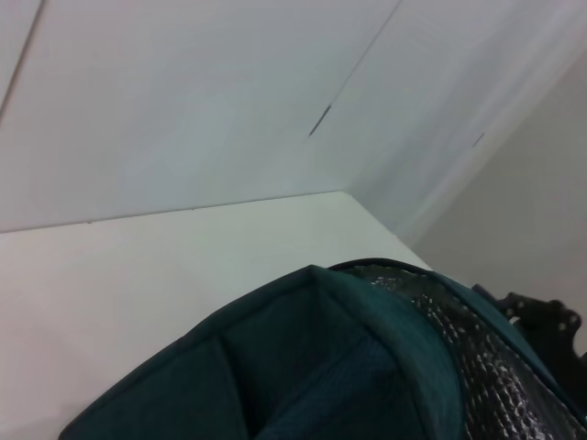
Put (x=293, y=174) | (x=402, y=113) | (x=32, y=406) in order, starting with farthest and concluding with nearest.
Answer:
(x=402, y=113), (x=293, y=174), (x=32, y=406)

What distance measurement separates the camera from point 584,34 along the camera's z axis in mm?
1342

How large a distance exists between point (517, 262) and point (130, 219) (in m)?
1.473

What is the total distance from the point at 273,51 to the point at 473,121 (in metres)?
0.805

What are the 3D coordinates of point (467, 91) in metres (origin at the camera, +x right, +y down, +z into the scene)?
(0.318, -0.234, 0.997)

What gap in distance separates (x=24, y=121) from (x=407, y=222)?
1.235 meters

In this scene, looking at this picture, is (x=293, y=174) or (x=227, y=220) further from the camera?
(x=293, y=174)

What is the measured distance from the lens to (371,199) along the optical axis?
1075mm

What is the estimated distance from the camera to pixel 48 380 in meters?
0.351

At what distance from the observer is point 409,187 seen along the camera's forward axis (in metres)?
1.223

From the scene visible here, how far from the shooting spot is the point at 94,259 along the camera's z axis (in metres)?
0.458

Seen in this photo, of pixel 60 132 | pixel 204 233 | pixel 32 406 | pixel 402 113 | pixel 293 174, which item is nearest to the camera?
pixel 32 406

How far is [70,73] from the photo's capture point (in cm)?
36.0

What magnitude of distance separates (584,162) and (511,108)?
0.387m

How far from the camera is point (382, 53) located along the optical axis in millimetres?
653

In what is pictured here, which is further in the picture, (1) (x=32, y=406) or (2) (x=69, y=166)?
(2) (x=69, y=166)

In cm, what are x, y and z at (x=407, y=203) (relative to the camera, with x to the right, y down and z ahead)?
(28.6, -4.5, 133.3)

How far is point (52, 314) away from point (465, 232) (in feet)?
5.136

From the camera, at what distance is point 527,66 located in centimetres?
117.7

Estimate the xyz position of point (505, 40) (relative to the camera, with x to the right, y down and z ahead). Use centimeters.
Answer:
(36.5, -30.5, 94.4)

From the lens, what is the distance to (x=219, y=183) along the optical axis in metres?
0.604

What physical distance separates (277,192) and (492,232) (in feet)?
3.943

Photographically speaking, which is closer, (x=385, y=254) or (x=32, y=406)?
(x=32, y=406)
